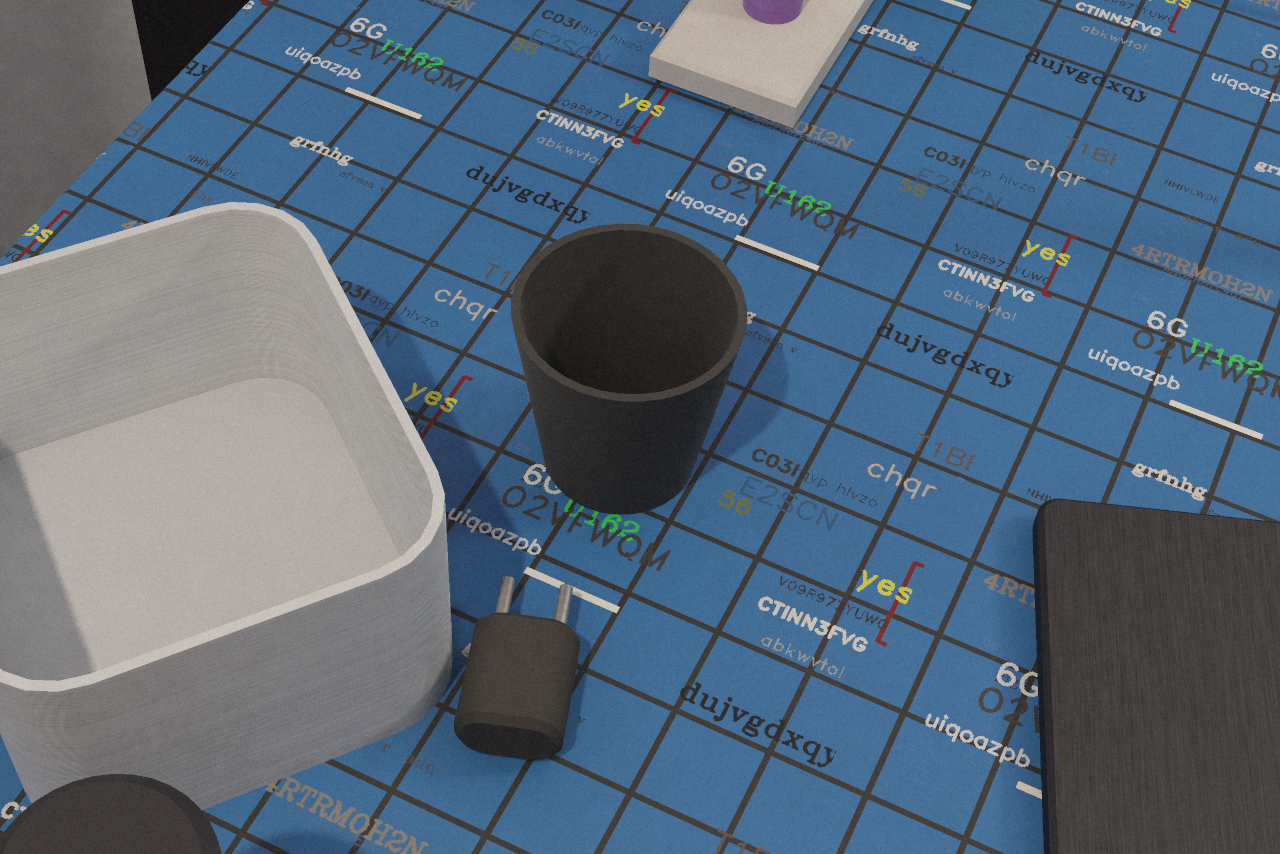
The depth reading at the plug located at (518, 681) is 590 millimeters.
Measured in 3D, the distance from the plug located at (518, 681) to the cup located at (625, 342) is 139 millimeters.
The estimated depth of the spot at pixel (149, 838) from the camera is 434 millimeters.
